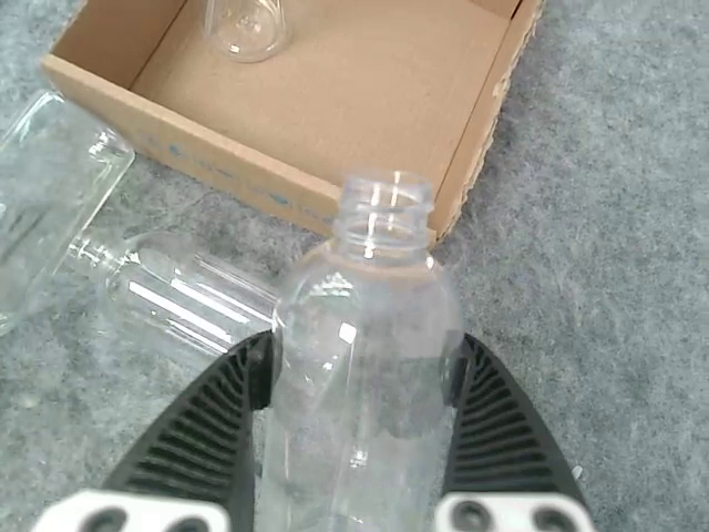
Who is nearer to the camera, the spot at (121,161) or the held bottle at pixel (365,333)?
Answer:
held bottle at pixel (365,333)
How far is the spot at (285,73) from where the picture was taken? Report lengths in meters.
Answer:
0.257
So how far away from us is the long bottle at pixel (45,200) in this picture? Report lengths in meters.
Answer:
0.222
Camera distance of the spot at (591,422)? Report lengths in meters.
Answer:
0.231
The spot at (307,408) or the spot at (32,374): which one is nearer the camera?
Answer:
spot at (307,408)
